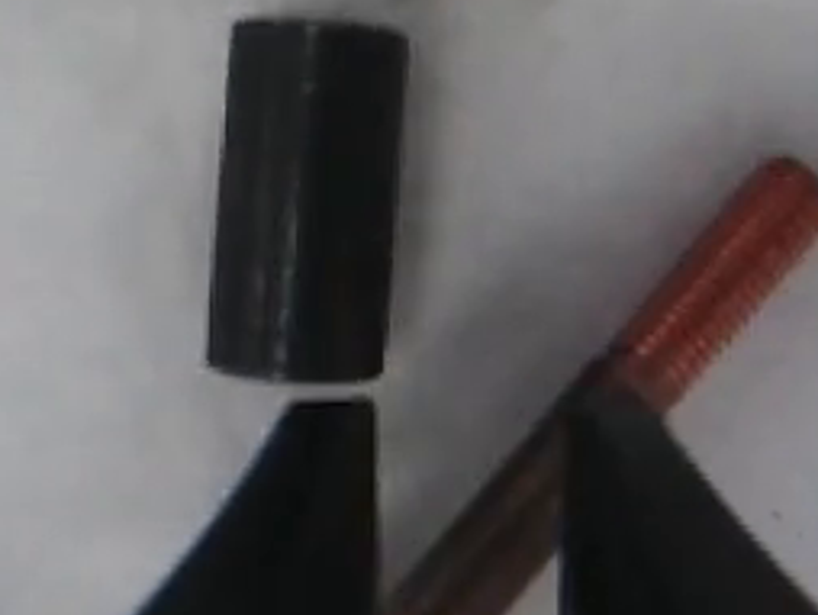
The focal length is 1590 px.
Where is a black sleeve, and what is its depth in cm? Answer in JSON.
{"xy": [301, 198], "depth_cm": 15.0}
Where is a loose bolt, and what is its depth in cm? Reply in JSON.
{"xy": [697, 301], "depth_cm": 16.3}
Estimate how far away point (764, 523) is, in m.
0.171
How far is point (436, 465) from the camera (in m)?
0.165
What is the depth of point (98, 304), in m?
0.161
